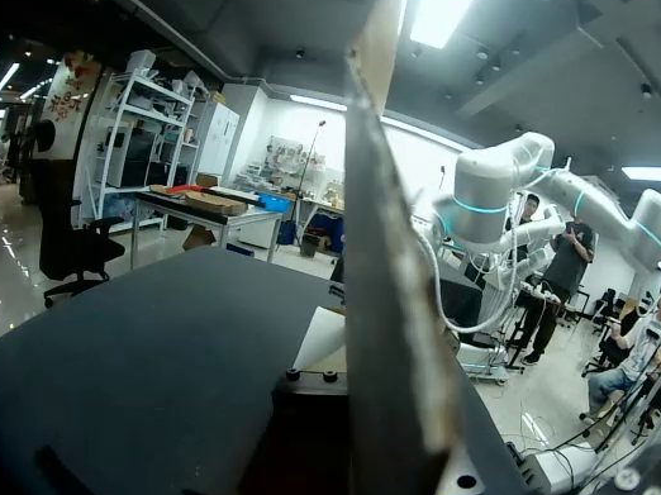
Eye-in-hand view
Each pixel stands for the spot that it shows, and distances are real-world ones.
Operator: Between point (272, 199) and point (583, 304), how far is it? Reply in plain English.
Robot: A string stretched from point (583, 304) to point (272, 199) would measure 5.57 m.
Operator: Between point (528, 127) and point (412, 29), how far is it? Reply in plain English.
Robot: A string stretched from point (412, 29) to point (528, 127) would measure 3.32 m.
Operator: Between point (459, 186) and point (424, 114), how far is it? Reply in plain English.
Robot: A string stretched from point (424, 114) to point (459, 186) would measure 4.39 m.
